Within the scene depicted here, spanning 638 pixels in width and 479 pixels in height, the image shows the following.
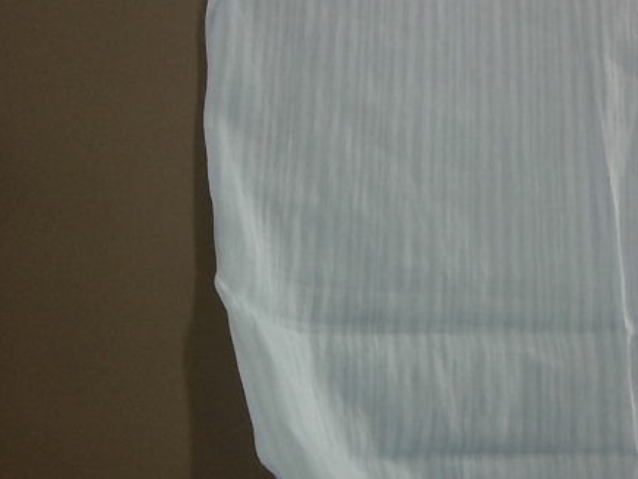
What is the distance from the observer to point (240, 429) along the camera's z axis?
0.22 m

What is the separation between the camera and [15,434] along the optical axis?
213 millimetres

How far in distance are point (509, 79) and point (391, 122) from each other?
5.1 centimetres

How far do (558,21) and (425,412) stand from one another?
162mm

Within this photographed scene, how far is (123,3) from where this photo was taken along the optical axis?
25.4 centimetres

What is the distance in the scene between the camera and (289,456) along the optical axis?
21.3 cm

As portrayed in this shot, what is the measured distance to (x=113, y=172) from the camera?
238 millimetres

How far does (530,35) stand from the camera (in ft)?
0.87

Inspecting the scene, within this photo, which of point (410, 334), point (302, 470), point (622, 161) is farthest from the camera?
point (622, 161)

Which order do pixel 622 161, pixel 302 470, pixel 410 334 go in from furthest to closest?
pixel 622 161
pixel 410 334
pixel 302 470

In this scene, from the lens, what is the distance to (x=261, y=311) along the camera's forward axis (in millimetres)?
229

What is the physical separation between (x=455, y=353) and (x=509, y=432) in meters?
0.03

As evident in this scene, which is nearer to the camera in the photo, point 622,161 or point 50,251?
point 50,251

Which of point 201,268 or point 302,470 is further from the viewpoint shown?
point 201,268

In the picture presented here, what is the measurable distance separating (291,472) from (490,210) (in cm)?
11.5

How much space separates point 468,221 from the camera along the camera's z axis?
243mm

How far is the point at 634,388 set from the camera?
9.17 inches

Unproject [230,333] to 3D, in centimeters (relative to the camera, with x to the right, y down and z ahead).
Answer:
(-2.9, 3.1, 22.7)

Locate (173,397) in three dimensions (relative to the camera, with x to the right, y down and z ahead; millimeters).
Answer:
(-47, 51, 220)

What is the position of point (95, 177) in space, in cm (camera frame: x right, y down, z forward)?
(-7.5, -2.1, 23.7)

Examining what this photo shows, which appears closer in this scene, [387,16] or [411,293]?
[411,293]

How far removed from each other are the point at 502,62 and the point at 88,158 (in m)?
0.16

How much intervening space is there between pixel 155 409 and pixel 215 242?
58mm
